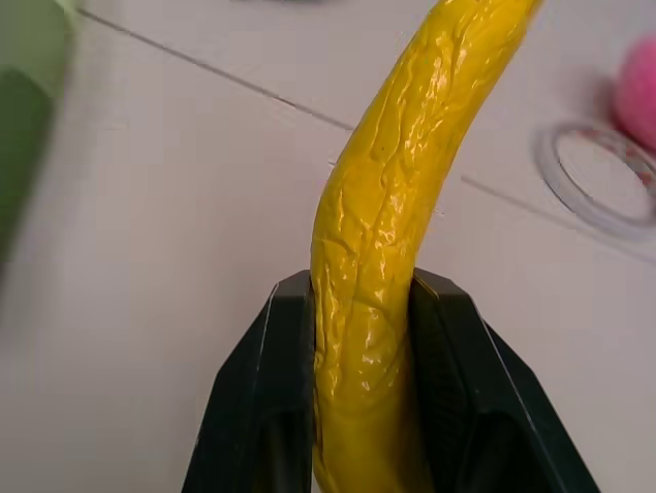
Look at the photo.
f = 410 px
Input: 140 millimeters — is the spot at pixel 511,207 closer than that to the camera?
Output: Nope
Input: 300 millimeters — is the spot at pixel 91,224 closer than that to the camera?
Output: Yep
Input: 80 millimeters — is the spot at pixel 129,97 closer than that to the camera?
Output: Nope
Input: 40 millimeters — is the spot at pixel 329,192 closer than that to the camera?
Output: Nope
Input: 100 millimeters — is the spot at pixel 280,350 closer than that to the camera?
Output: Yep
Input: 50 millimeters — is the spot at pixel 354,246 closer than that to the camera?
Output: Nope
